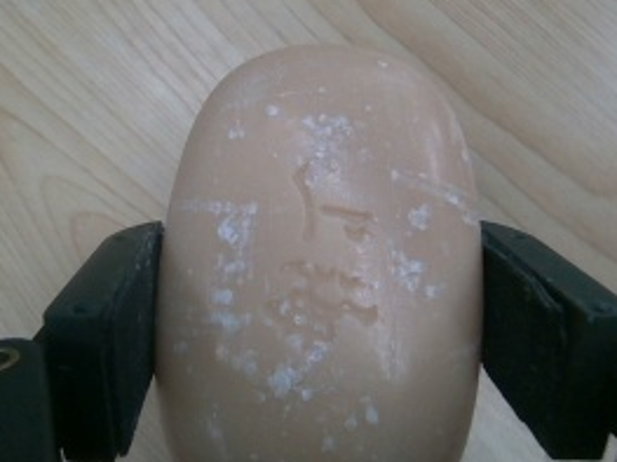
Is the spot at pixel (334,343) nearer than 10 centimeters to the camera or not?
yes
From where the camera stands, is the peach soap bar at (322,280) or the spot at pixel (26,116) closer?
the peach soap bar at (322,280)
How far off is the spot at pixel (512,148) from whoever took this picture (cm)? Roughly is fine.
approx. 16 centimeters
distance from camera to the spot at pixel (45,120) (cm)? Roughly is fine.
approx. 15 centimeters
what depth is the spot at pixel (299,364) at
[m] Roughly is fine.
approx. 0.07 meters
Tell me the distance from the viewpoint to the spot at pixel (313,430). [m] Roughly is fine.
approx. 0.07 meters
